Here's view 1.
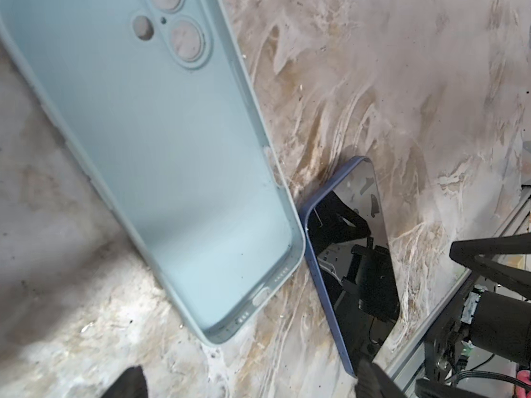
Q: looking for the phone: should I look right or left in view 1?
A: right
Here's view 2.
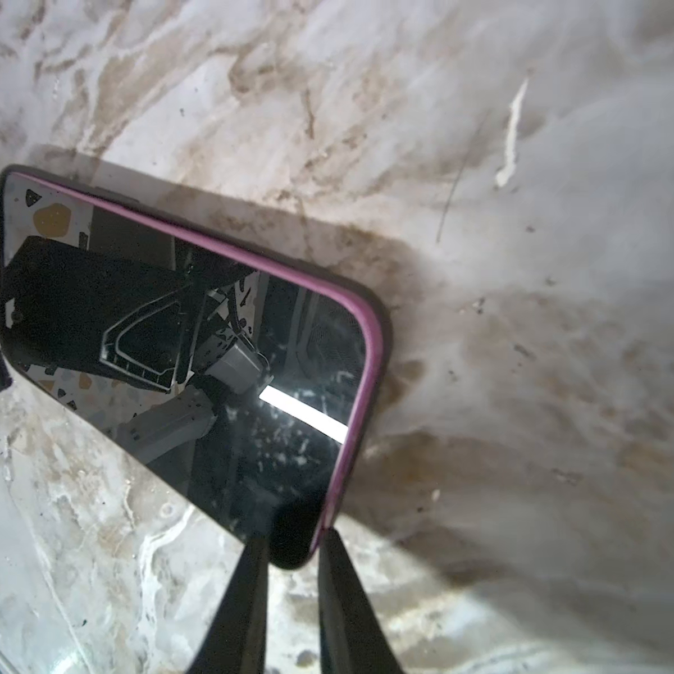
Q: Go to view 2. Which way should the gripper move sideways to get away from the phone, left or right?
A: right
